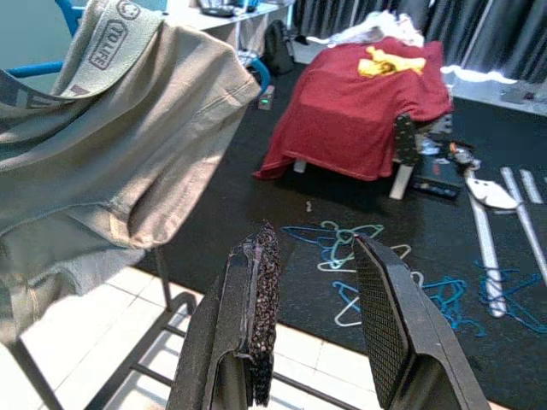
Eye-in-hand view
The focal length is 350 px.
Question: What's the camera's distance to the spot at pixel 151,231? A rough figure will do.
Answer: approximately 30 centimetres

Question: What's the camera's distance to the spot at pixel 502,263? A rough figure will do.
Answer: approximately 125 centimetres

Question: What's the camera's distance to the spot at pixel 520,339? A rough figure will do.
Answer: approximately 102 centimetres

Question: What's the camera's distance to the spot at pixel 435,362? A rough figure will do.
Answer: approximately 7 centimetres

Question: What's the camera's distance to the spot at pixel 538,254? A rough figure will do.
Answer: approximately 131 centimetres

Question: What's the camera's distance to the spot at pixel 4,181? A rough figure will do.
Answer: approximately 24 centimetres

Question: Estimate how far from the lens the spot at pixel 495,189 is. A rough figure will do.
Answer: approximately 158 centimetres

